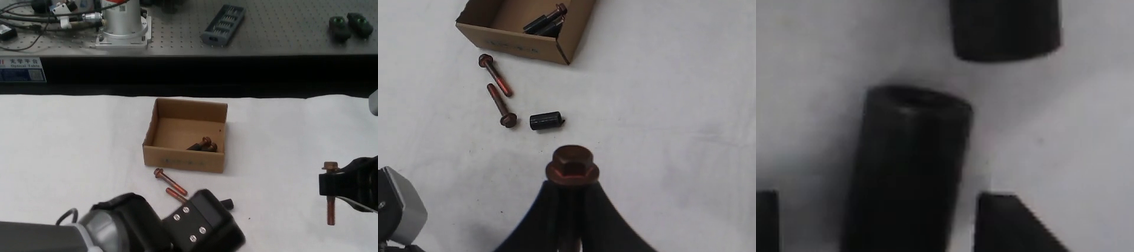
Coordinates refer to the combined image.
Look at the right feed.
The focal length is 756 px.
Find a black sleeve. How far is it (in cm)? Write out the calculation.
Pixel: (902, 196)
Edge pixels: (847, 191), (955, 211)
Apparent size = √((955 - 847)² + (211 - 191)²) = 110 px
True size ≈ 1.7 cm
Depth = focal length × true size / apparent size = 756 × 1.7 / 110 = 11.7 cm
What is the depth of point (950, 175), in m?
0.120
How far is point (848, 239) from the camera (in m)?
0.123
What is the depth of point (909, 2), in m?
0.129
